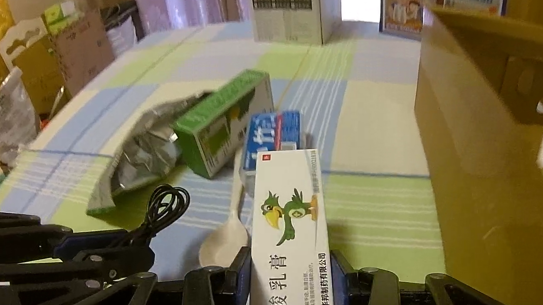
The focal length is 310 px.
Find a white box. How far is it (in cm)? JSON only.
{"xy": [292, 285], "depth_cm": 12.8}
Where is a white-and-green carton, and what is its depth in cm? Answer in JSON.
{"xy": [211, 131], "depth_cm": 27.4}
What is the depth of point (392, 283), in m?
0.087
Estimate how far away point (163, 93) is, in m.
0.435
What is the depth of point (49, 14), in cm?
95.9
